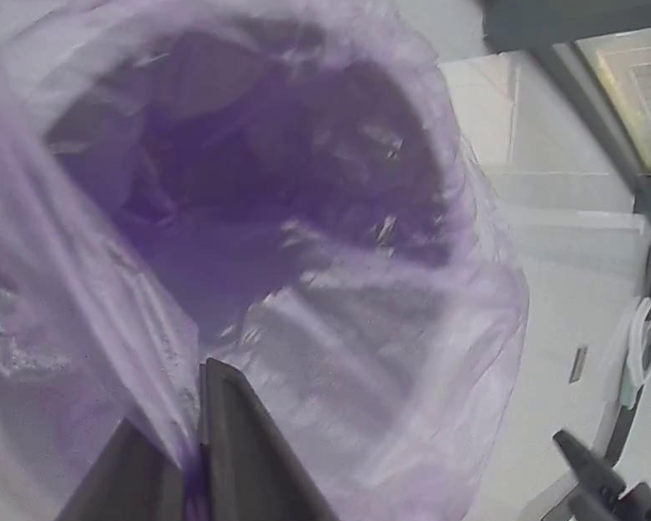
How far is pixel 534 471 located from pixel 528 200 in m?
0.93

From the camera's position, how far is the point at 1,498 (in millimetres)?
312

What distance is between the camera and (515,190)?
0.84 meters

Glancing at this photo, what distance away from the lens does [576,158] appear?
1114mm

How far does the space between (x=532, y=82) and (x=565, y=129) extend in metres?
0.24

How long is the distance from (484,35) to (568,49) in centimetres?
34.3

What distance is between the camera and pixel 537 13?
624 mm

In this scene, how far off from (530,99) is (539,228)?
268 millimetres

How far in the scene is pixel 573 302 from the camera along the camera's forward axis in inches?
48.86

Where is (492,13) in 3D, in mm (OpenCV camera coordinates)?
(310, -394, 679)

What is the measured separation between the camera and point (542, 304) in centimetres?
104.1

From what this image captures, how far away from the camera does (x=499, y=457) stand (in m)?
1.06

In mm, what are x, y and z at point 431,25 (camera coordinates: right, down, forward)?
(171, -326, 588)

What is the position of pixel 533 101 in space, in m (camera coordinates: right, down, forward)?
(0.449, -0.302, 0.871)

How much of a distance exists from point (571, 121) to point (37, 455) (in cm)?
125.3

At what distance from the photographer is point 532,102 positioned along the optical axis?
0.86m

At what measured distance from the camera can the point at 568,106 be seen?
3.411 feet
